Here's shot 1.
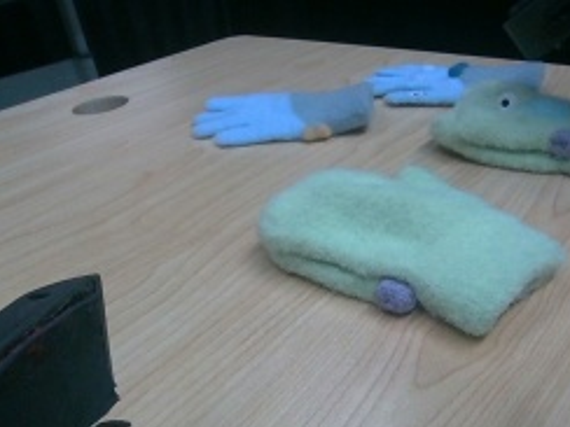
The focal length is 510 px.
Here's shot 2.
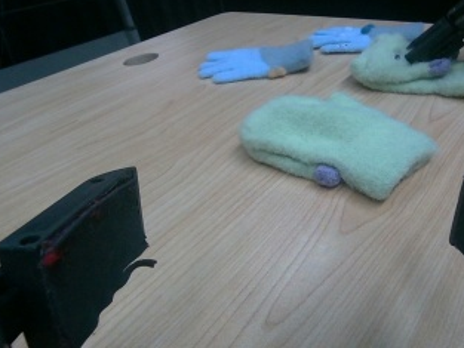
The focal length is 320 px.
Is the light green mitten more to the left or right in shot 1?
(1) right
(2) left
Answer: (1) right
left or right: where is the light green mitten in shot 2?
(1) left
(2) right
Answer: (2) right
